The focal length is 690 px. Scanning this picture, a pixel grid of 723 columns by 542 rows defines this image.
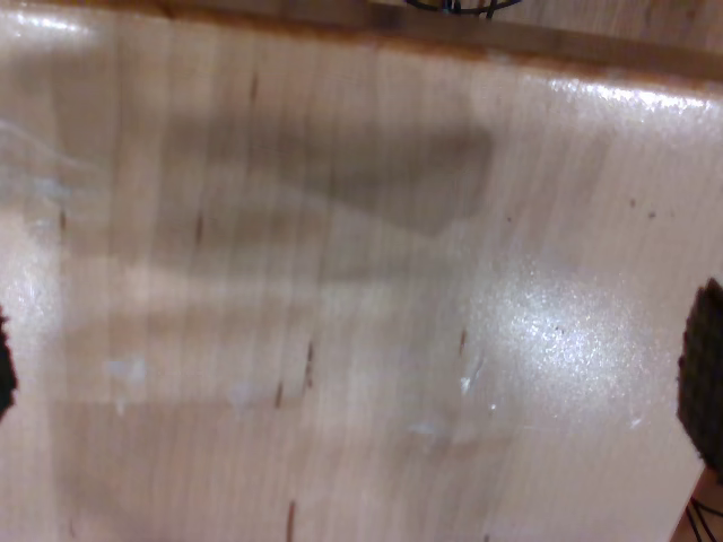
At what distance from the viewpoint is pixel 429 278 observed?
0.386 feet

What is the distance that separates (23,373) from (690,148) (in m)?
0.12

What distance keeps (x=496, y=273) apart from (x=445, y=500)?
52 mm

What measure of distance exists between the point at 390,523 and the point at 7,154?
0.10 meters

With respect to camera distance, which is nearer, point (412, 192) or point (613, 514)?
point (412, 192)

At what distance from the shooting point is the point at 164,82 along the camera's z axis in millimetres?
96

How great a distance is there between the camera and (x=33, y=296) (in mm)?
109

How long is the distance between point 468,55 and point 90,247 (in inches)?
2.51

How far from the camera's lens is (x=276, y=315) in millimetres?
116

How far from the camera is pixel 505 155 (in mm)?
109

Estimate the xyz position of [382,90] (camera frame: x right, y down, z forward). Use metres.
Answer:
(0.002, -0.026, 0.101)

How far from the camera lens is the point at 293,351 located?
12.0 cm

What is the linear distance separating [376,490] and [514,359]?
39 millimetres

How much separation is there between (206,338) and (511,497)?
0.07m

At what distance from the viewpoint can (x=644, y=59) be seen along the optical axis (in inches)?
4.56

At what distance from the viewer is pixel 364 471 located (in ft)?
0.44

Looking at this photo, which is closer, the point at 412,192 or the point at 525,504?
the point at 412,192

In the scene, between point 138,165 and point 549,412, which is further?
point 549,412

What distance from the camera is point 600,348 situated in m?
0.13

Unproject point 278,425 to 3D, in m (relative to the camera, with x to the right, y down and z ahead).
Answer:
(-0.017, 0.029, 0.127)

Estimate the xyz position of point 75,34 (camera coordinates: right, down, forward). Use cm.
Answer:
(-3.9, -3.1, 9.1)
